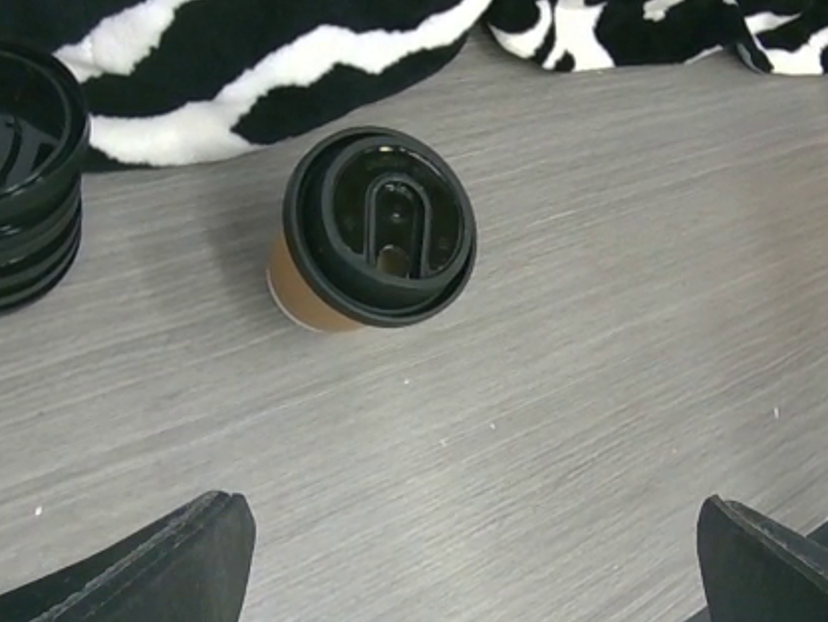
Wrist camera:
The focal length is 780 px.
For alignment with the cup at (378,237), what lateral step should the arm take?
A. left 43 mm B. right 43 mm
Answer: A.
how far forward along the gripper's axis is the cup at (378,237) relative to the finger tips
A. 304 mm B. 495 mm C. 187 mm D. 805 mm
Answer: C.
